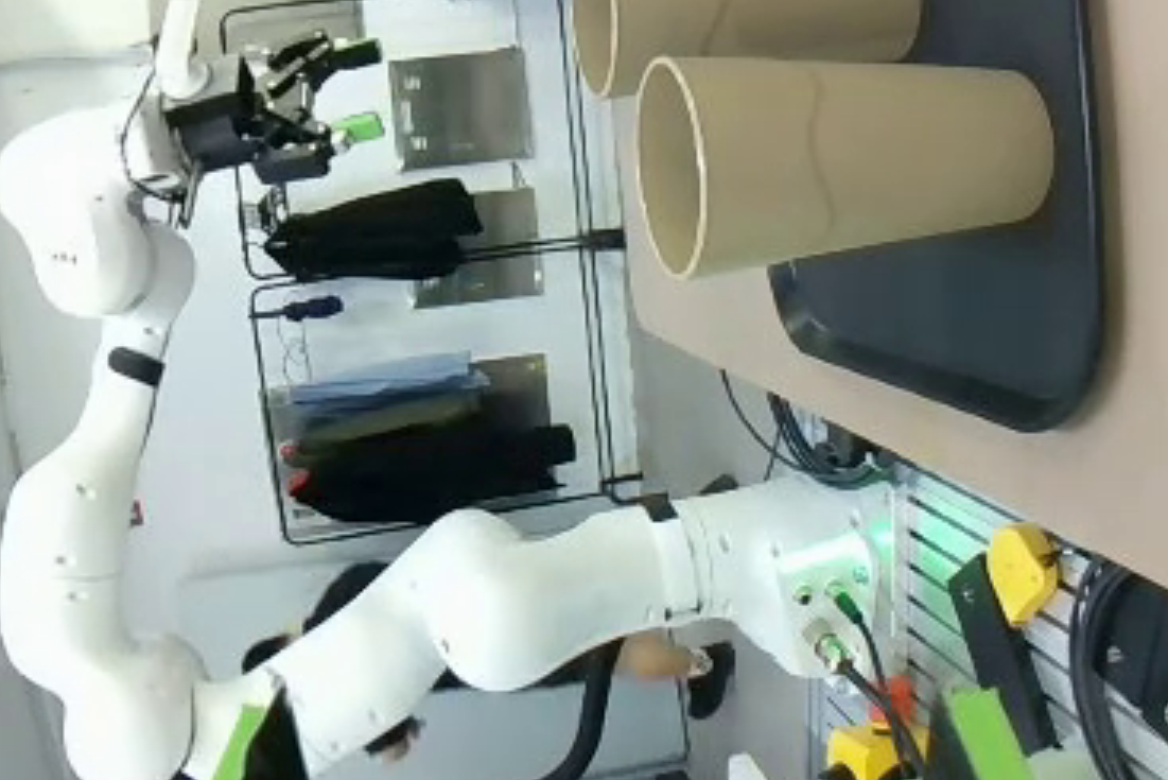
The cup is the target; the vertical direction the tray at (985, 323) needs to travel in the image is up.
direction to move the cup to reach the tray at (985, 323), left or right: right
